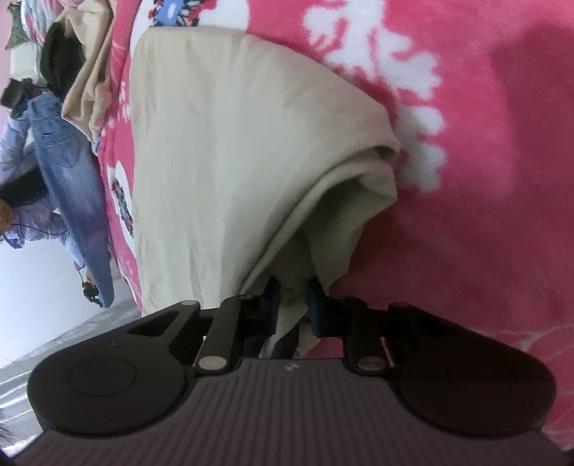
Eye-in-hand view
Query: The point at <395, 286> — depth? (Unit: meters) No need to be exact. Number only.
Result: 0.12
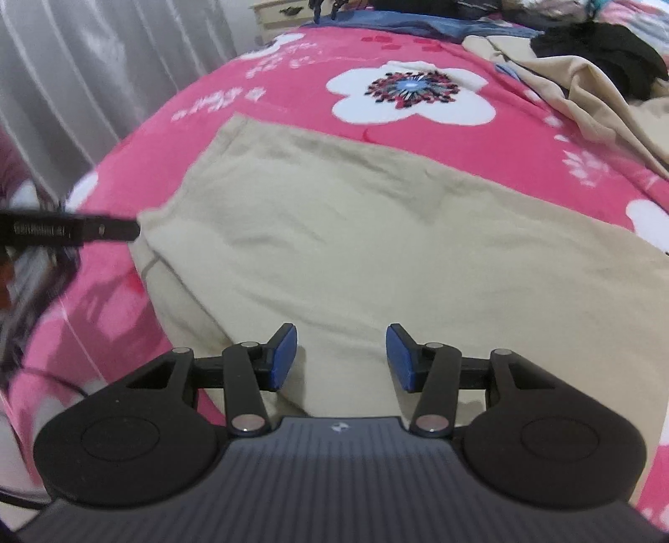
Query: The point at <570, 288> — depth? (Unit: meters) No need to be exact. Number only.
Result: 0.15
